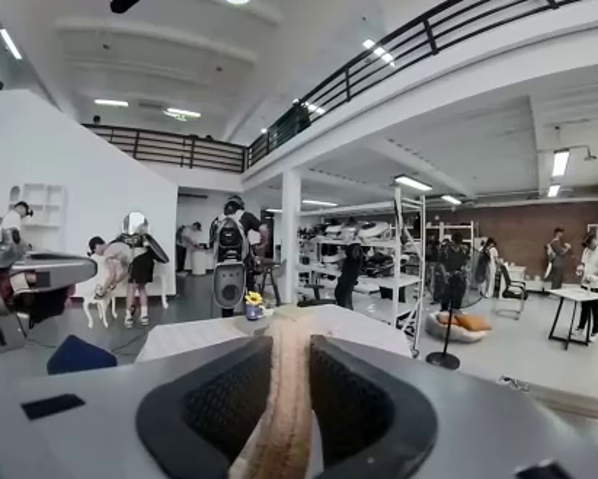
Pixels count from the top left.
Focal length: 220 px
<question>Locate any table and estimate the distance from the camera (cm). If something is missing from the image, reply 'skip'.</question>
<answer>(207,331), 100 cm</answer>
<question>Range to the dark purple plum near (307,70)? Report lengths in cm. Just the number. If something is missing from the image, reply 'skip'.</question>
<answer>skip</answer>
